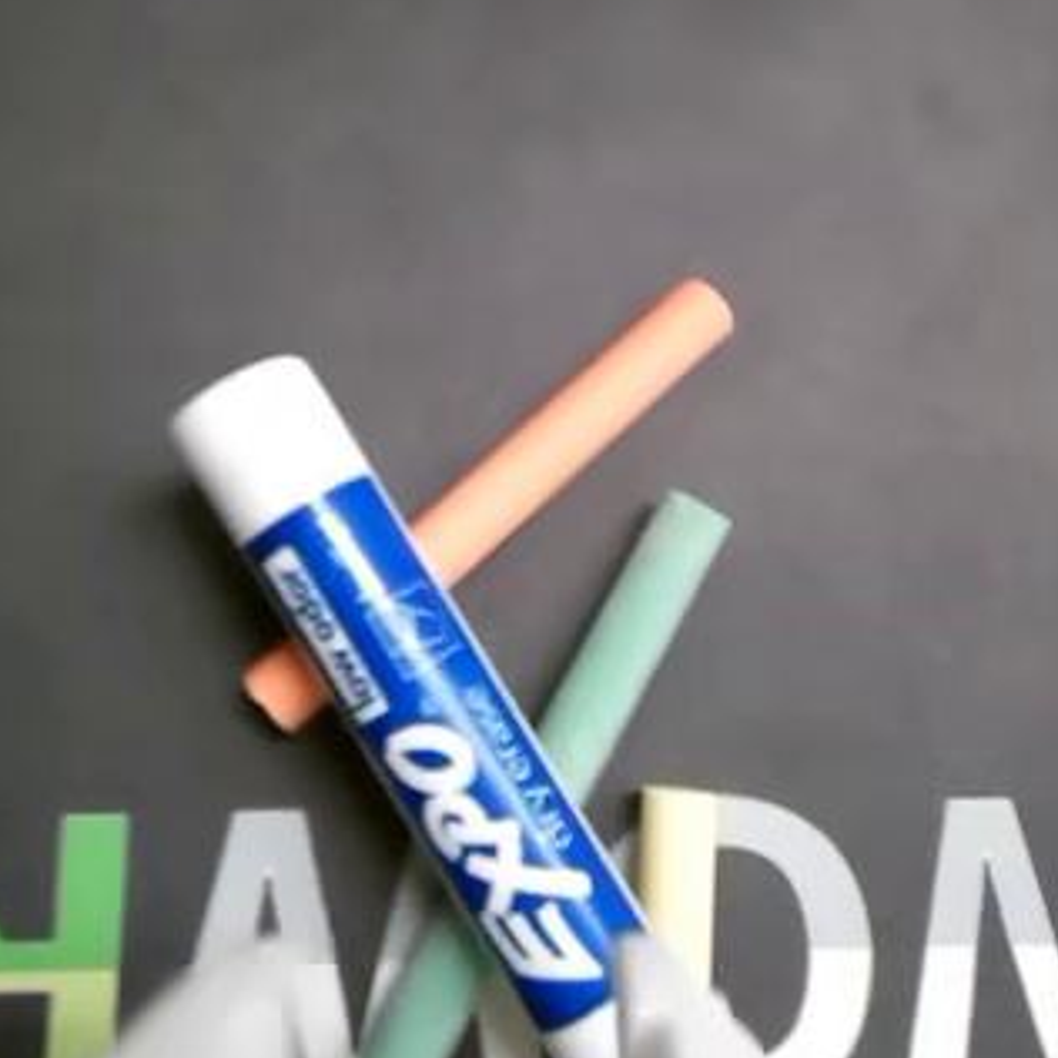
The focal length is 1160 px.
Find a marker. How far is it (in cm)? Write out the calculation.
Location: (269, 446)
Edges: (375, 772), (507, 692)
Size in pixels = sqrt((507 - 375)^2 + (772 - 692)^2) = 154 px
Real size: about 1.7 cm
Distance = focal length * real size / size in pixels = 1160 * 1.7 / 154 = 12.8 cm
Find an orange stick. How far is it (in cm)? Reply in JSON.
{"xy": [574, 426], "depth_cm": 15.4}
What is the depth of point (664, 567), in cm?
15.1
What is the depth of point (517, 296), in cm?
16.5
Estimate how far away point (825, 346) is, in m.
0.167
